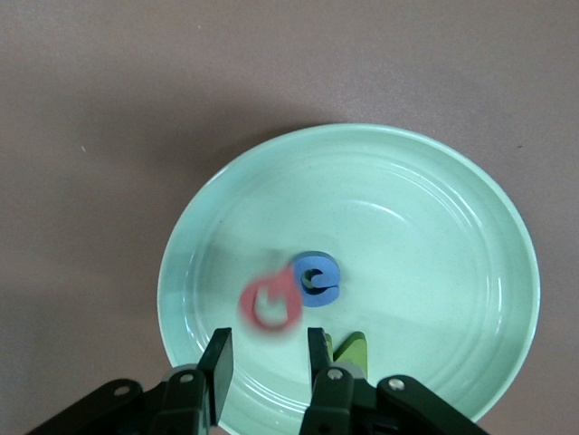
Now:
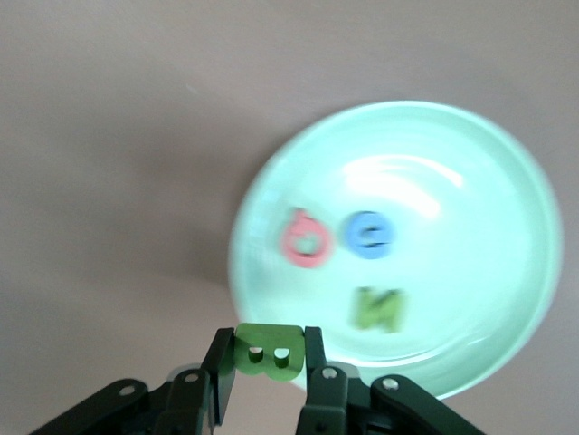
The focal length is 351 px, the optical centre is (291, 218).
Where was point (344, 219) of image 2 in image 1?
[280, 266]
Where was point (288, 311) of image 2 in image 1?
[239, 372]
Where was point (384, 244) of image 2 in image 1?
[331, 286]
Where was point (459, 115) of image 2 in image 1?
[385, 131]
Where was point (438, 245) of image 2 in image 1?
[395, 277]
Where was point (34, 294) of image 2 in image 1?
out of view
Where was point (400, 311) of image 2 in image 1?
[365, 355]
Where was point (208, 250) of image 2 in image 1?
[143, 318]
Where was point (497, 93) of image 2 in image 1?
[436, 90]
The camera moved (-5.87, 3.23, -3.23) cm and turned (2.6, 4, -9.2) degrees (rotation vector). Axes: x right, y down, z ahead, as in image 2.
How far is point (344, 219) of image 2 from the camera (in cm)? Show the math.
Match in image 1: (280, 266)
Lens distortion: small
Corrected for the turn = (280, 266) rotated by (-2.6, -4, 9.2) degrees = (246, 278)
Shift in x = 246 - 344 = -98 px
Pixels from centre = 246 - 291 = -45 px
Depth = (focal length · move right - pixels from centre · move ahead) / shift = (351 · (-5.87) - (-45) · (-3.23)) / (-98) = (-2060.37 - 145.35) / (-98) = -2205.72 / (-98) = 22.5 cm
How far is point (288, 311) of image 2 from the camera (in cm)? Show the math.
Match in image 1: (239, 372)
Lens distortion: small
Corrected for the turn = (239, 372) rotated by (-2.6, -4, 9.2) degrees = (186, 381)
Shift in x = 186 - 288 = -102 px
Pixels from centre = 186 - 291 = -105 px
Depth = (focal length · move right - pixels from centre · move ahead) / shift = (351 · (-5.87) - (-105) · (-3.23)) / (-102) = (-2060.37 - 339.15) / (-102) = -2399.52 / (-102) = 23.5 cm
